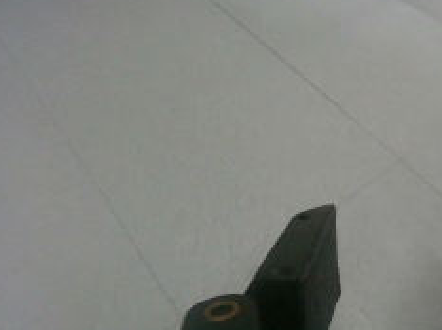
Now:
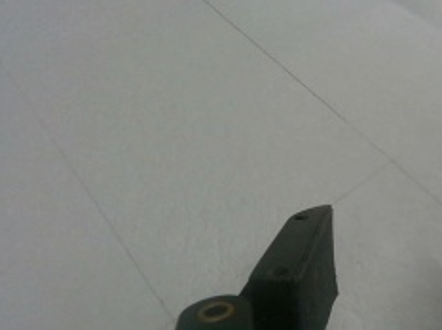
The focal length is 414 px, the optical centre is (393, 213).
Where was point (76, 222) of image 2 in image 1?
[88, 222]
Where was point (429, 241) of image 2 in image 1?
[438, 241]
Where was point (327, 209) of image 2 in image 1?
[330, 209]
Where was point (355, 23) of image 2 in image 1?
[364, 24]
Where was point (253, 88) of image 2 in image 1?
[262, 88]
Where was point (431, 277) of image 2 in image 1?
[440, 277]
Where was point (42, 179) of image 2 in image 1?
[56, 179]
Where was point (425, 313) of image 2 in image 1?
[434, 313]
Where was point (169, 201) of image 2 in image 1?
[179, 201]
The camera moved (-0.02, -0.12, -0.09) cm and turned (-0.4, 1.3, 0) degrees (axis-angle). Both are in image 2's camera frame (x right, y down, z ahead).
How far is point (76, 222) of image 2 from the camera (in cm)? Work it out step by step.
Match in image 1: (88, 222)
Lens distortion: small
Without the rotation = (88, 222) rotated by (0.4, -1.3, 0) degrees = (73, 219)
Shift in x = 73 - 76 = -3 px, too small to triangulate
Estimated depth ≈ 14.4 cm
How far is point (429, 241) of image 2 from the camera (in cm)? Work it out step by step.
Match in image 1: (438, 241)
Lens distortion: small
Without the rotation = (438, 241) rotated by (0.4, -1.3, 0) degrees = (428, 238)
Shift in y = 238 - 241 = -3 px, too small to triangulate
Estimated depth ≈ 14.4 cm
